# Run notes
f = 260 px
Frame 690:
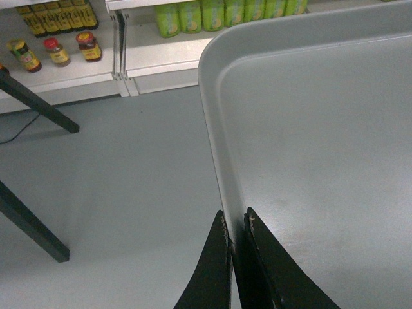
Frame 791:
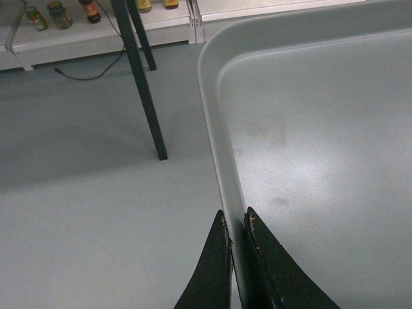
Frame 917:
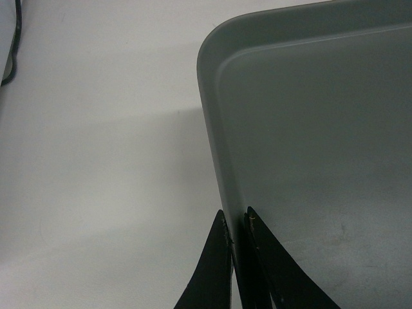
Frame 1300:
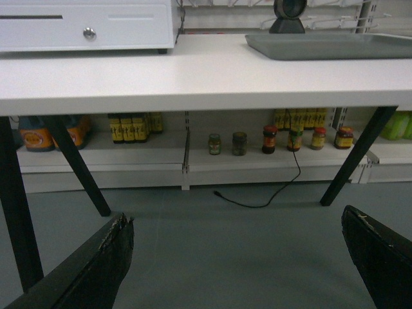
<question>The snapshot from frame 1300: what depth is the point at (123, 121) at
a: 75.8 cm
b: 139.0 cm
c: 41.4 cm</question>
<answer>b</answer>
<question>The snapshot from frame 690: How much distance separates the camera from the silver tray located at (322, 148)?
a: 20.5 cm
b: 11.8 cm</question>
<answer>b</answer>
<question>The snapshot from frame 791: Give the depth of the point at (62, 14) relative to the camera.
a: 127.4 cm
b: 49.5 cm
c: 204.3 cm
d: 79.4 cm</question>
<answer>a</answer>
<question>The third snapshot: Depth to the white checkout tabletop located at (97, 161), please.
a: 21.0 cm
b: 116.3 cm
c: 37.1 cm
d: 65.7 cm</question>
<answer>a</answer>
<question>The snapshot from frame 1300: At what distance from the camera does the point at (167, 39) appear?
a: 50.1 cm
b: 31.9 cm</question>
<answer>a</answer>
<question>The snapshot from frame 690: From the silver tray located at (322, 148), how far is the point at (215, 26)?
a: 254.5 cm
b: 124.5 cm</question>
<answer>b</answer>
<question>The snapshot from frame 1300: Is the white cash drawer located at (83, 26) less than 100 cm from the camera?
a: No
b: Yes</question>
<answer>b</answer>
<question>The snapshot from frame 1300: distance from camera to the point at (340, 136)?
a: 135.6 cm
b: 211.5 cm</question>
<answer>a</answer>
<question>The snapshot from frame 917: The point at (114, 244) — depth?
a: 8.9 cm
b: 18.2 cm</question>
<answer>b</answer>
